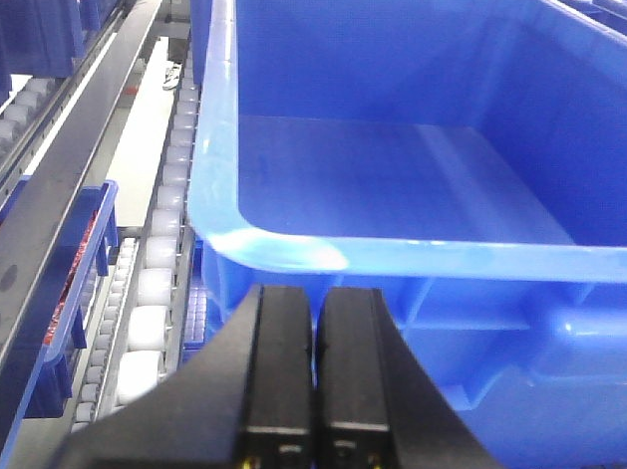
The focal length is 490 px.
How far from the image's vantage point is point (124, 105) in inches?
19.69

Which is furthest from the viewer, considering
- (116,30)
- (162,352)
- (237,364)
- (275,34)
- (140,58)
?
(116,30)

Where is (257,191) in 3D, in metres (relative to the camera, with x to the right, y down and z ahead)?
(-0.048, -0.037, 0.426)

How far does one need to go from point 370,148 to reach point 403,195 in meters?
0.076

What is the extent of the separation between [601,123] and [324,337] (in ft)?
1.220

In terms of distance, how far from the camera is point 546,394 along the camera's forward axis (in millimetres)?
189

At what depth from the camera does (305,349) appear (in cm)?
9.7

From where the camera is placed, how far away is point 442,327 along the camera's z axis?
0.504 feet

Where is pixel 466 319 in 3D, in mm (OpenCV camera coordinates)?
(47, 26, 156)

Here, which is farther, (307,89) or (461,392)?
(307,89)

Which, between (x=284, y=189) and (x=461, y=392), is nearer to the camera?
(x=461, y=392)

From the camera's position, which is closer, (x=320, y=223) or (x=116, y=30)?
(x=320, y=223)

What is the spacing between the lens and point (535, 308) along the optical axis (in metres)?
0.157

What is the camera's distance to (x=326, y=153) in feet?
1.590

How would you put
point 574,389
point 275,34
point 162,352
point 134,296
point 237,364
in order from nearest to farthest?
point 237,364 → point 574,389 → point 162,352 → point 134,296 → point 275,34

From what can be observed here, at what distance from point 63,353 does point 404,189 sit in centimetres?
54.3

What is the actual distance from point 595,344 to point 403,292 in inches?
2.42

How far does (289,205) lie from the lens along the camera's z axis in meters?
0.418

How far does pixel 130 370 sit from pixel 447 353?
0.186m

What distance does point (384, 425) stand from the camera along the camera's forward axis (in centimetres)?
7.6

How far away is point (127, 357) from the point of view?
0.936 ft

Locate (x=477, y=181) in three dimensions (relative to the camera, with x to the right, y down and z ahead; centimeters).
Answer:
(15.9, -5.1, 48.0)

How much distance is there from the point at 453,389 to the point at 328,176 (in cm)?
29.2
